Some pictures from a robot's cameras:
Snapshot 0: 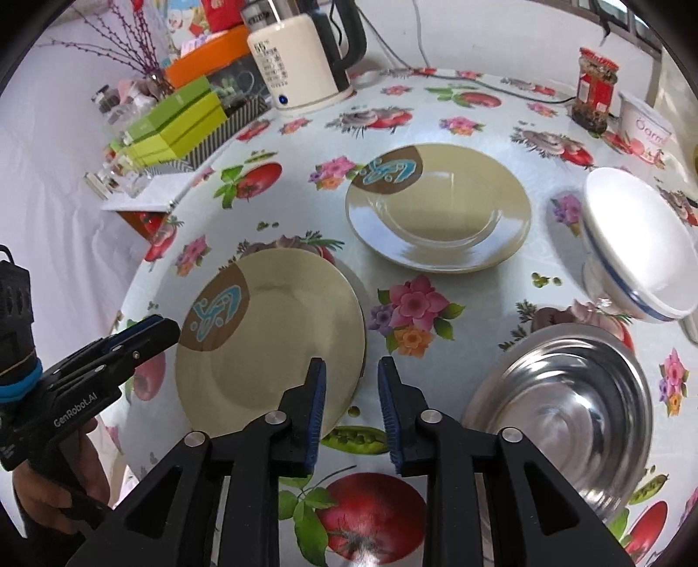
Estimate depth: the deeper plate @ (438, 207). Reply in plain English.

Maybe 20.0 cm.

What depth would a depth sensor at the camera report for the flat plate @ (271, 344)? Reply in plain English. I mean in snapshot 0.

16.8 cm, roughly.

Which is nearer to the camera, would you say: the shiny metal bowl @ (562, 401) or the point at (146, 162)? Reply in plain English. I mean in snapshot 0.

That's the shiny metal bowl @ (562, 401).

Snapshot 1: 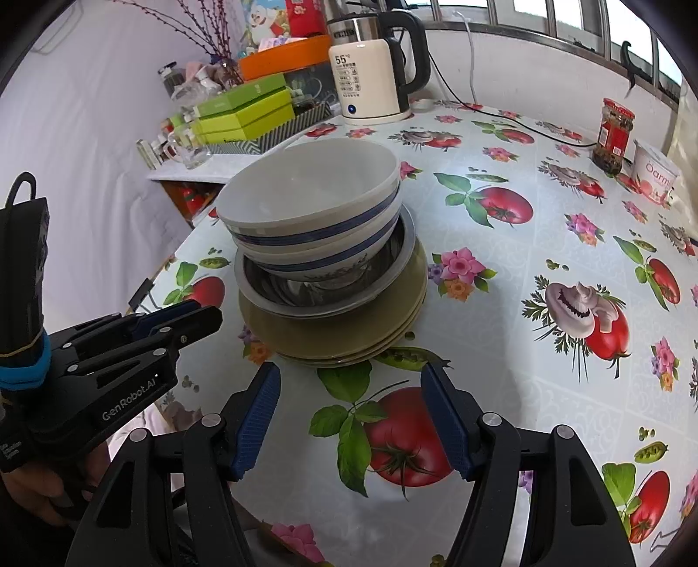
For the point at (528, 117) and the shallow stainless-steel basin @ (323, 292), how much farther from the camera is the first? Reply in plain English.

25.1 cm, approximately.

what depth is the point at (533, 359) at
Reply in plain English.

The point at (533, 359) sits about 15.8 cm away.

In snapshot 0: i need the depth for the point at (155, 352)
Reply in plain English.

The point at (155, 352) sits about 14.2 cm away.

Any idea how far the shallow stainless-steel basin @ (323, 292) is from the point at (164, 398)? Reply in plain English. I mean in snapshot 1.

The distance is about 19.1 cm.

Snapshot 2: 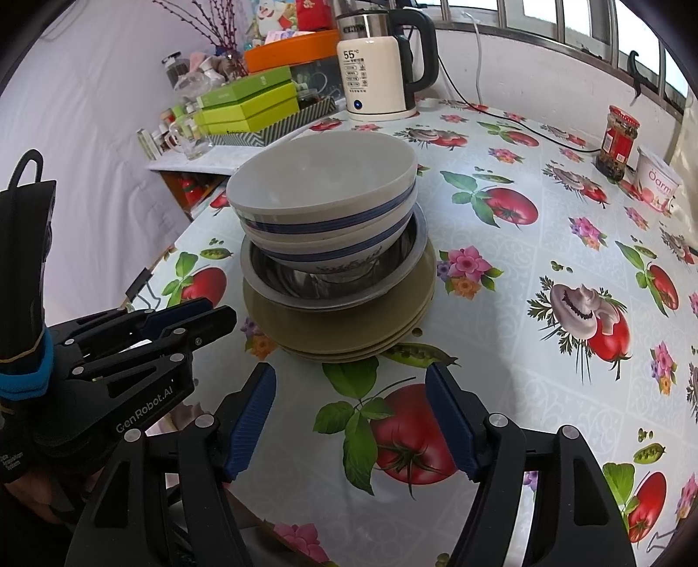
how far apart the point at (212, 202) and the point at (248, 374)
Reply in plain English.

I get 29.3 cm.

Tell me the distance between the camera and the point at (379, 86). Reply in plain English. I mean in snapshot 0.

Its depth is about 37.4 cm.

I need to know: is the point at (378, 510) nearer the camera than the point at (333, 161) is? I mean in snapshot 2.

yes

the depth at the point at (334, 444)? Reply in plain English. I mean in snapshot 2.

15.5 cm, roughly.

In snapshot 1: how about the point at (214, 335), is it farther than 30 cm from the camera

no

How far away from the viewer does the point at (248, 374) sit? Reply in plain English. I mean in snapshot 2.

Approximately 19.4 cm.

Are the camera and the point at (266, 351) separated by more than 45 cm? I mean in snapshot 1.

no

